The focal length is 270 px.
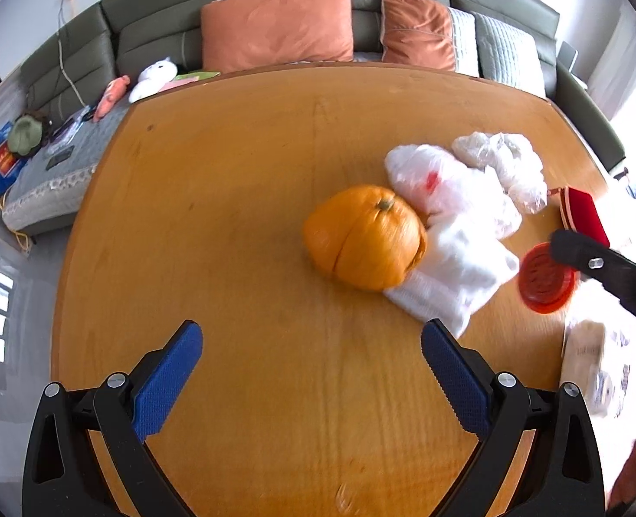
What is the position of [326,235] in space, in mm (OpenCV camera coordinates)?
(5, -13, 151)

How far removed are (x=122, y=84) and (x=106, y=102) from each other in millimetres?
116

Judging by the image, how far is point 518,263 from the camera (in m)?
0.16

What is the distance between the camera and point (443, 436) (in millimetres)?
133

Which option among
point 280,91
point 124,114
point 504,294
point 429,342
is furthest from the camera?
point 124,114

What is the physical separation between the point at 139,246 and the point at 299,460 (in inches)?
7.96

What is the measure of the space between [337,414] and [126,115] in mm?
444

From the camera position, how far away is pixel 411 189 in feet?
0.58

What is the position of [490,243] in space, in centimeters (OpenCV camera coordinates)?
(12.4, -1.0, 16.4)

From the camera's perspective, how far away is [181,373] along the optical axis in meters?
0.08

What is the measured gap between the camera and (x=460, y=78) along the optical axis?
0.982 feet

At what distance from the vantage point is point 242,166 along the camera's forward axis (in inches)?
8.67

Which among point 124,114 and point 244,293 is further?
point 124,114

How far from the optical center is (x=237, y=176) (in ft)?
0.71

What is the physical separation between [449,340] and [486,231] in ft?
0.40

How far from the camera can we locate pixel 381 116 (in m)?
0.25

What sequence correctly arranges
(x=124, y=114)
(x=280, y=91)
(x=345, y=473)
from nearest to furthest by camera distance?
(x=345, y=473) < (x=280, y=91) < (x=124, y=114)

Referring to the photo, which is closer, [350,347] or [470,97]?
[350,347]

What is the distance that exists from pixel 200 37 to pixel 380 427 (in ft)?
3.97

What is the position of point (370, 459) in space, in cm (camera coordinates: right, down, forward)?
(3.3, 12.5, 13.0)

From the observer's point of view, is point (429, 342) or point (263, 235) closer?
point (429, 342)

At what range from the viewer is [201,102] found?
0.27 m

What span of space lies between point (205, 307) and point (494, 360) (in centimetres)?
20.8
